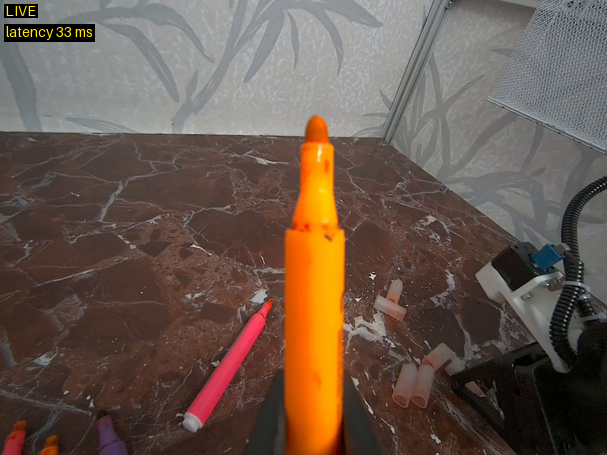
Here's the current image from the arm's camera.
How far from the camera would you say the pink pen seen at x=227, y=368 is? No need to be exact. ~23 cm.
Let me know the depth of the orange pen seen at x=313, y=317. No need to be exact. ~6 cm.
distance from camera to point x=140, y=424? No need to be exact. ~20 cm.
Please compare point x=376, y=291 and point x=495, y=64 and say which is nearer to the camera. Point x=376, y=291.
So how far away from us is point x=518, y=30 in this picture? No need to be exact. ~57 cm.
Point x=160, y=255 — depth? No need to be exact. ~31 cm.
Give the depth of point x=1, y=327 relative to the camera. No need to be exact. ~23 cm.
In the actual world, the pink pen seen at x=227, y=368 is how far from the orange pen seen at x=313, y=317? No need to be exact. ~20 cm.
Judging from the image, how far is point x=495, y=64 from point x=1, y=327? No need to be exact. ~89 cm.
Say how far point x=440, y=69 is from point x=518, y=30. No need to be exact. ~17 cm.
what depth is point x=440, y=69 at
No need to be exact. ~71 cm.
